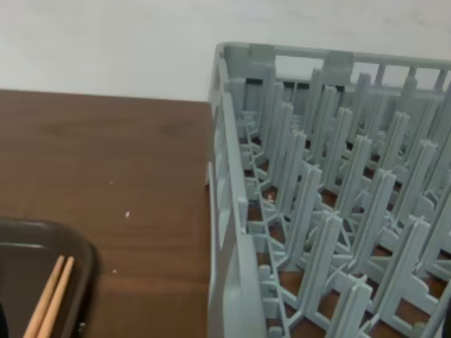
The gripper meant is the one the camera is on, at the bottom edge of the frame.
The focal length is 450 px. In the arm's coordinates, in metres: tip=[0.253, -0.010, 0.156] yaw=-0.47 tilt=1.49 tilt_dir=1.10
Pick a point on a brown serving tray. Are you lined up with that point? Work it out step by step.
Brown serving tray: at (6, 251)
Spot straight below the gripper: below the picture
Offset right in the picture ≈ -0.147 m
Offset up in the picture ≈ 0.198 m
Picture right, in the arm's axes = (cos(yaw), sin(yaw)) = (cos(-0.47), sin(-0.47)) = (0.892, -0.453)
Picture up, in the arm's axes = (-sin(yaw), cos(yaw)) = (0.453, 0.892)
Move = offset right * picture right + offset up * picture up = -0.147 * (0.892, -0.453) + 0.198 * (0.453, 0.892) = (-0.041, 0.243) m
New position = tip + move = (0.253, -0.010) + (-0.041, 0.243) = (0.212, 0.233) m
Distance to move = sqrt((-0.041)^2 + 0.243^2) = 0.246 m
Lined up (within 0.02 m)? 0.246 >= 0.02, so no
